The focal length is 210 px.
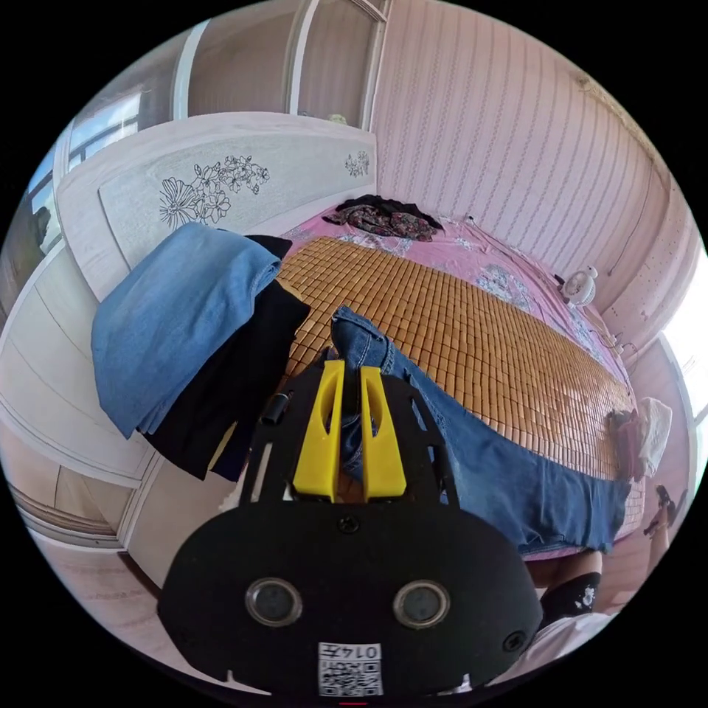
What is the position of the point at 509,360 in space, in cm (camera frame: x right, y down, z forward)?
(53.1, -0.2, 60.5)

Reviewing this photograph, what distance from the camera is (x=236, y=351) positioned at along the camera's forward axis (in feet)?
0.798

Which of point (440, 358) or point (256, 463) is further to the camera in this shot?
point (440, 358)

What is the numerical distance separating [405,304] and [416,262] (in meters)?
0.364

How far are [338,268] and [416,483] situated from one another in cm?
83.7

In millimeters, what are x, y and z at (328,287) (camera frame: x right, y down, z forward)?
(-96, -254, 696)

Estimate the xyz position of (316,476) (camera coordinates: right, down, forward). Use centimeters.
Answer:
(-1.3, 3.8, 6.3)

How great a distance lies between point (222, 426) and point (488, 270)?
1.404m

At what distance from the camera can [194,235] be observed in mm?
253

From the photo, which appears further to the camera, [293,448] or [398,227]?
[398,227]

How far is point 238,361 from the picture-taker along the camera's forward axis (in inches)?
9.60

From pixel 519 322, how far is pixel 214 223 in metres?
1.297

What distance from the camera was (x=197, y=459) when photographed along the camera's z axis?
0.748ft

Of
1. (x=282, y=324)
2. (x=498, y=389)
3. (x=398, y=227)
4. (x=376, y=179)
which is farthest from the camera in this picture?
(x=376, y=179)

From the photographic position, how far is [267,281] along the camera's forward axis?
0.252 metres

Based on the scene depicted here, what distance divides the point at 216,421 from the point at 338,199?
5.185 feet

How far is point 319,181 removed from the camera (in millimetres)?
947

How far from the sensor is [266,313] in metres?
0.265

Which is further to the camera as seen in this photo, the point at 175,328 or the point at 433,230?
the point at 433,230

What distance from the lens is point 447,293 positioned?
77.5cm

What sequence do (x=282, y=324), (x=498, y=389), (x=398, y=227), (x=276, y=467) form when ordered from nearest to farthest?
1. (x=276, y=467)
2. (x=282, y=324)
3. (x=498, y=389)
4. (x=398, y=227)

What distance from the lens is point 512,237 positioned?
154.9cm

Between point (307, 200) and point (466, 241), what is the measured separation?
1.141 m
